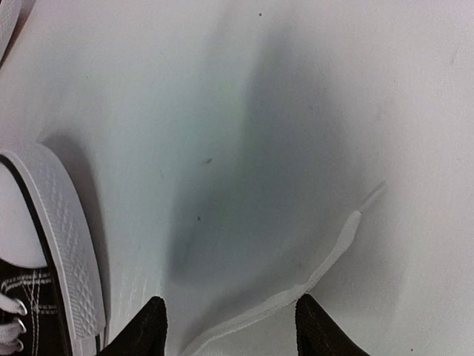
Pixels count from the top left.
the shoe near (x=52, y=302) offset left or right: left 8.1 centimetres
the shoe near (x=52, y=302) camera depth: 8.3 centimetres
